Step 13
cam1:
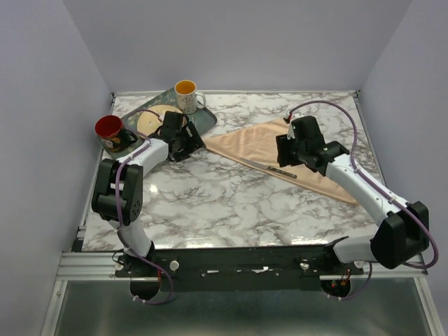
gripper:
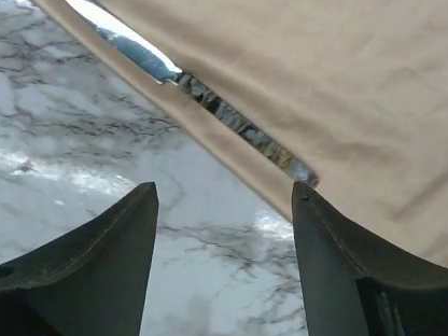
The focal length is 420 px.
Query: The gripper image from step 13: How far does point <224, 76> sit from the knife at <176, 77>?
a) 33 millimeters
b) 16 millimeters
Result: a
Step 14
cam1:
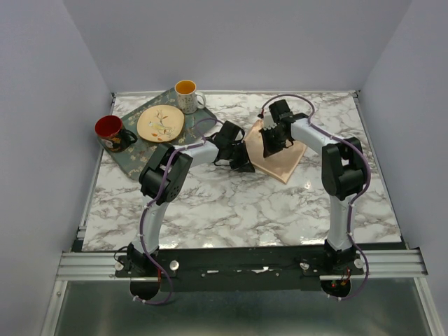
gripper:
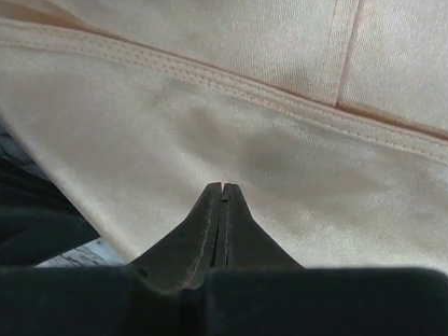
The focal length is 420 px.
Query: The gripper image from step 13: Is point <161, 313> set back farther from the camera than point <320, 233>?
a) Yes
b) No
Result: a
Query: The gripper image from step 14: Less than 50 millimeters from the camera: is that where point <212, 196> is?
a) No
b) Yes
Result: a
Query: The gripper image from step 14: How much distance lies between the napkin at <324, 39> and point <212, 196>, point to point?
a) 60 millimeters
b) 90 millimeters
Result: a
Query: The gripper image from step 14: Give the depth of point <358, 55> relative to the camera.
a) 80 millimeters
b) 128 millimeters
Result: b
